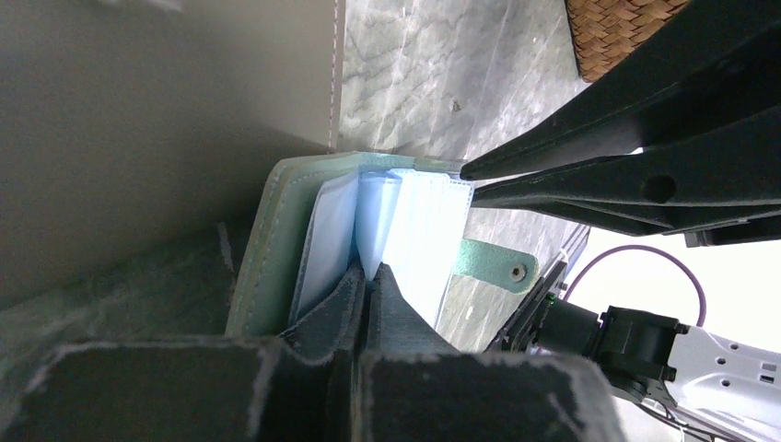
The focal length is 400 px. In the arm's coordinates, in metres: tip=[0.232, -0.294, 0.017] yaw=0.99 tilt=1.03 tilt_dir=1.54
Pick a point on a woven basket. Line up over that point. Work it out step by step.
Woven basket: pixel (611, 23)
Where the gripper would land: (355, 263)
Error right in the picture ~ 0.214 m
Error up in the picture ~ 0.093 m
Picture right, in the arm's axes = (cos(yaw), sin(yaw)) = (cos(0.99), sin(0.99)) = (0.549, 0.836)
Picture up, in the arm's axes = (-sin(yaw), cos(yaw)) = (-0.836, 0.549)
Move = error right * picture right + error up * picture up = 0.214 * (0.549, 0.836) + 0.093 * (-0.836, 0.549) = (0.040, 0.230) m
Target = tip + move = (0.232, -0.294) + (0.040, 0.230) = (0.272, -0.064) m
Distance to move = sqrt(0.040**2 + 0.230**2) = 0.233 m
Lined up before moving (within 0.02 m)? 0.233 >= 0.02, so no
